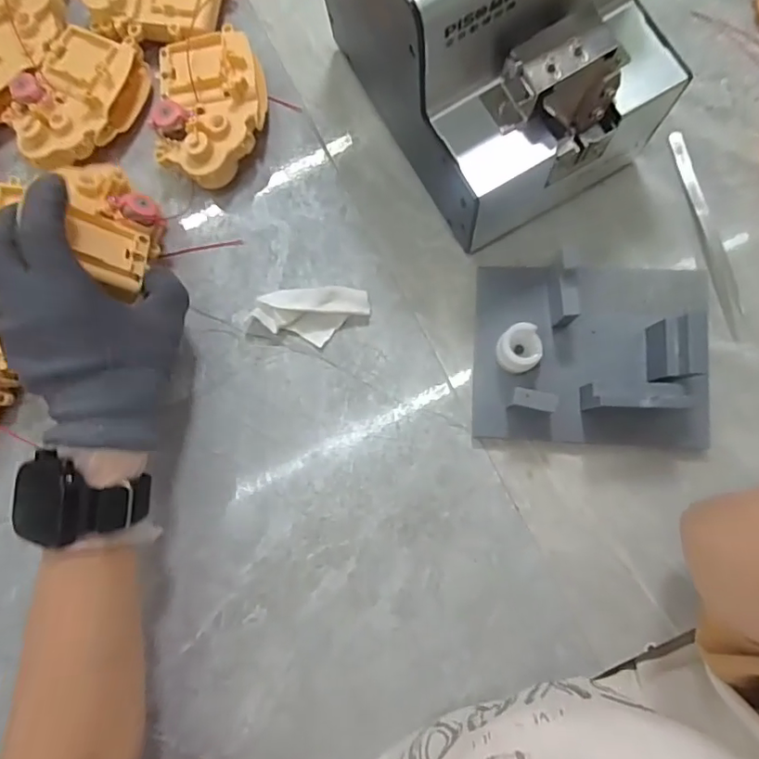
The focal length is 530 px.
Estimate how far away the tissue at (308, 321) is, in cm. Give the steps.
Edges: (248, 322), (370, 314)
True span parallel to the image plane ≈ 8.0 cm
Apparent span = √((370 − 248)² + (322 − 314)²) = 122 px
Depth = focal length × true span ÷ apparent span = 530 × 8.0 ÷ 122 = 34.8 cm
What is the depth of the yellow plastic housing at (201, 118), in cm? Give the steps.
Edges: (208, 32), (208, 190)
True span parallel to the image plane ≈ 10.7 cm
Apparent span = 190 − 32 = 158 px
Depth = focal length × true span ÷ apparent span = 530 × 10.7 ÷ 158 = 35.9 cm
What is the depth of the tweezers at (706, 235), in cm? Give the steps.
Edges: (672, 132), (739, 335)
True span parallel to the image plane ≈ 13.5 cm
Apparent span = √((739 − 672)² + (335 − 132)²) = 214 px
Depth = focal length × true span ÷ apparent span = 530 × 13.5 ÷ 214 = 33.4 cm
